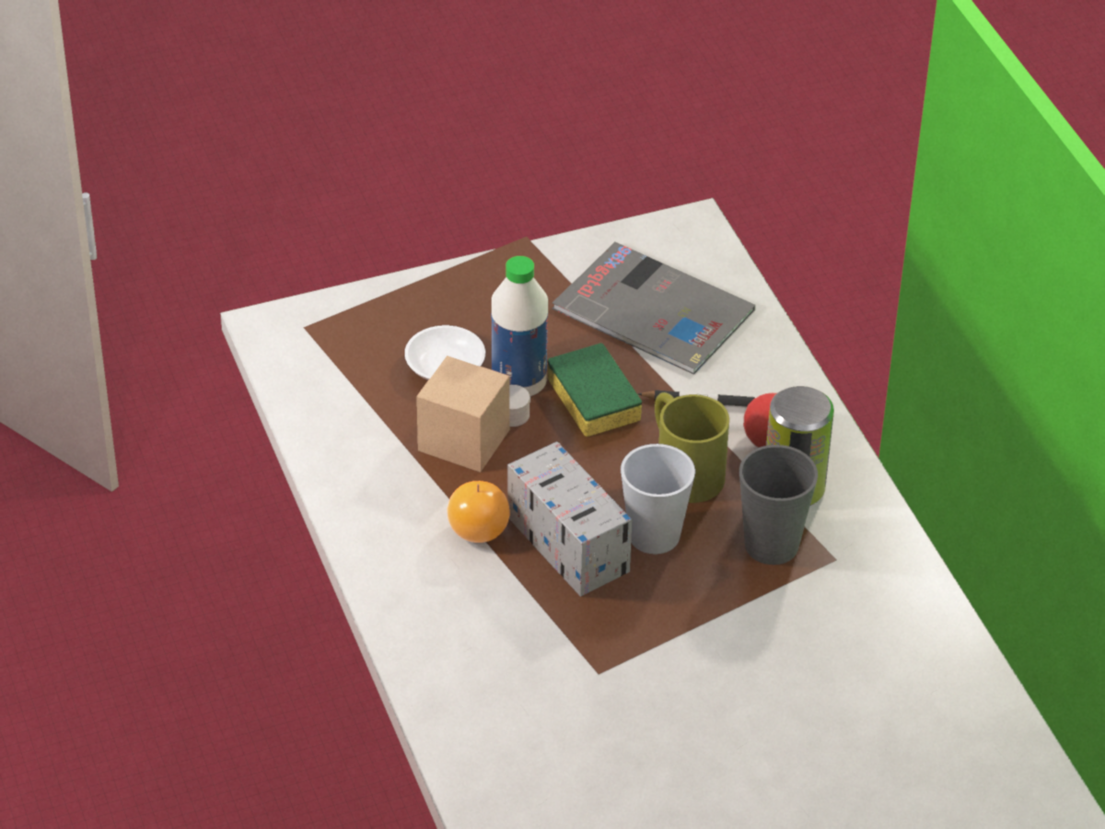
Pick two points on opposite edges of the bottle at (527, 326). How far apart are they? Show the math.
Real size: about 5.9 cm
Endpoints: (492, 326), (547, 326)
Size in the image = 547 - 492 = 55 px
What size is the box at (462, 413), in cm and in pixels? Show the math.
Real size: about 10.6 cm
Endpoints: (447, 460), (478, 365)
Size in the image = sqrt((478 - 447)^2 + (460 - 365)^2) = 100 px
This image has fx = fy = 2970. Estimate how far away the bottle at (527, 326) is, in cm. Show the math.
Depth = focal length * real size / size in the image = 2970 * 5.9 / 55 = 318.6 cm
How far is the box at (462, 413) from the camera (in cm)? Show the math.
Depth = focal length * real size / size in the image = 2970 * 10.6 / 100 = 314.8 cm
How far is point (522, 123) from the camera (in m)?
4.895
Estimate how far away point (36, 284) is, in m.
4.079
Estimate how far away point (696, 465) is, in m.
3.087
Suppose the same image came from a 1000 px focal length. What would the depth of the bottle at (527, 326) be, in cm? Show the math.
Depth = focal length * real size / size in the image = 1000 * 5.9 / 55 = 107.3 cm
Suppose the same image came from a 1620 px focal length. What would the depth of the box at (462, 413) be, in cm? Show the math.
Depth = focal length * real size / size in the image = 1620 * 10.6 / 100 = 171.7 cm
